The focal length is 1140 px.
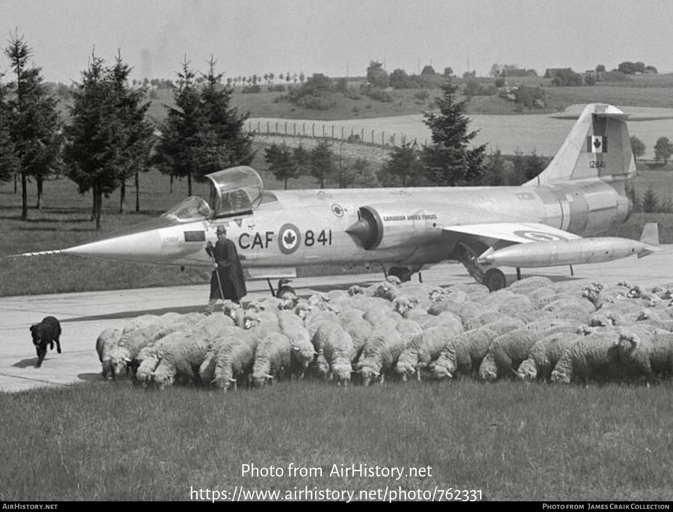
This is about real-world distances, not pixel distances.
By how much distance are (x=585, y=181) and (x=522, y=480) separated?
832 inches

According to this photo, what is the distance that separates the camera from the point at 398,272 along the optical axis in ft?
85.0

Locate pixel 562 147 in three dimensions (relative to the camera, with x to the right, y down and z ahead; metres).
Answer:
(5.88, -2.83, 29.83)

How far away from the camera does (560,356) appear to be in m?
13.1

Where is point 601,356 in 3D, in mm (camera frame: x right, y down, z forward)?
(3006, 1142, 12977)

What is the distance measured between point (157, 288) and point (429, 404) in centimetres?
1725

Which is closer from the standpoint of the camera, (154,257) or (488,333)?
(488,333)

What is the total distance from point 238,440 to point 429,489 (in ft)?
7.47

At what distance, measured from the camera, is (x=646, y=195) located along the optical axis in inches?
2247

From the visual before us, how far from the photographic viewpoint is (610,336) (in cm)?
1313

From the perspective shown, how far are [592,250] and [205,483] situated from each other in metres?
16.3

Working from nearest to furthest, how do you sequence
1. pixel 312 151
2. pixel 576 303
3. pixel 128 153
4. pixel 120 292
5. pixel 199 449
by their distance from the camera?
pixel 199 449 → pixel 576 303 → pixel 120 292 → pixel 128 153 → pixel 312 151

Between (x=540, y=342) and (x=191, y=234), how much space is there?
9.52 metres

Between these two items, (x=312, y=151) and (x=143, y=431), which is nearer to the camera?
(x=143, y=431)

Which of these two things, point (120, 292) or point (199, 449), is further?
point (120, 292)

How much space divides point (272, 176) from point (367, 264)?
47767 millimetres

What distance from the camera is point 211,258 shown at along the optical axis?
70.6ft

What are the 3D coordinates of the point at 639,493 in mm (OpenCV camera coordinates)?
(2320, 1820, 8766)

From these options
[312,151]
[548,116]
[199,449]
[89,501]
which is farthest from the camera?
[312,151]

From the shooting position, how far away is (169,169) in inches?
1917

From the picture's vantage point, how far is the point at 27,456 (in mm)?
10133

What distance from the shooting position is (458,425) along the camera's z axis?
11.0 metres

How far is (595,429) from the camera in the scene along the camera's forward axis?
10766mm
